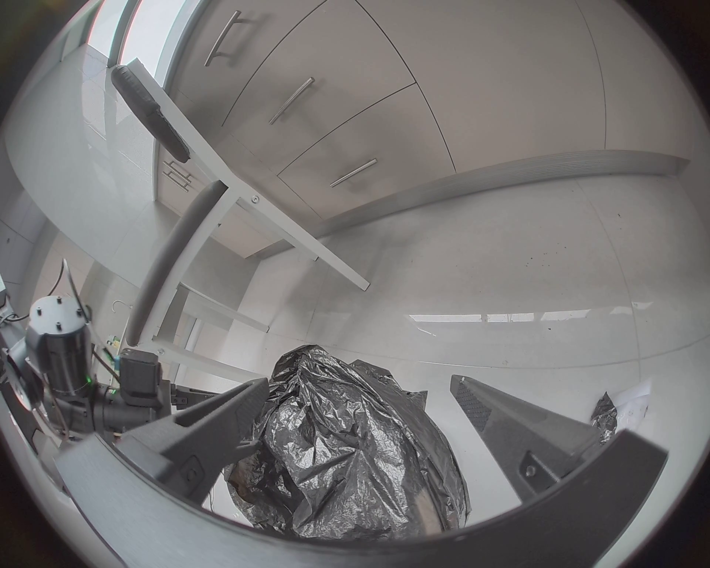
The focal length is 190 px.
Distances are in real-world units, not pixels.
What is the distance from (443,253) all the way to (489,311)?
0.583ft

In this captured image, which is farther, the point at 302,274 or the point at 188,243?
the point at 302,274

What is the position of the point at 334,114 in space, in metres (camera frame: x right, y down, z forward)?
(-0.045, -0.363, 0.327)

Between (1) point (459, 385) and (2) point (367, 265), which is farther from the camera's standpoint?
(2) point (367, 265)

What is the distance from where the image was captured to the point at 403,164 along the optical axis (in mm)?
403

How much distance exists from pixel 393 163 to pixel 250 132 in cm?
38.7

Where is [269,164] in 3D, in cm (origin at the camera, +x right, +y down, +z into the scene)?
(-25.2, -34.9, 47.8)

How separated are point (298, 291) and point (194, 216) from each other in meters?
0.526

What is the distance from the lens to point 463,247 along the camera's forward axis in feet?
1.361

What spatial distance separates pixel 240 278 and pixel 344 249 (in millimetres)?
829

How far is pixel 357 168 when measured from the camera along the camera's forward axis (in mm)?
426

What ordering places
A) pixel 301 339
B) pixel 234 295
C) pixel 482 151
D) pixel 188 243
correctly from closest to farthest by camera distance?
1. pixel 188 243
2. pixel 482 151
3. pixel 301 339
4. pixel 234 295

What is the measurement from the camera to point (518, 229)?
34.2 cm

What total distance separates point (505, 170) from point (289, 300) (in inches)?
32.89

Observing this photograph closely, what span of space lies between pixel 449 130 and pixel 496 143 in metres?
0.104

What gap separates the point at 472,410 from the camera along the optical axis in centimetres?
6.8

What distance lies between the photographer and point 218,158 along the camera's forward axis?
237 millimetres

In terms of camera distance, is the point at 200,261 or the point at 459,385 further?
the point at 200,261

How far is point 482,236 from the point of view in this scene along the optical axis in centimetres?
39.3

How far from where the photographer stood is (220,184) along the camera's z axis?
0.856ft

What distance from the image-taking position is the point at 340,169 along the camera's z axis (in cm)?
45.9

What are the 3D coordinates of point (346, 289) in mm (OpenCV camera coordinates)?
(-26, 19, 586)

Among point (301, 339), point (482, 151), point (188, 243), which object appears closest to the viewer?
point (188, 243)
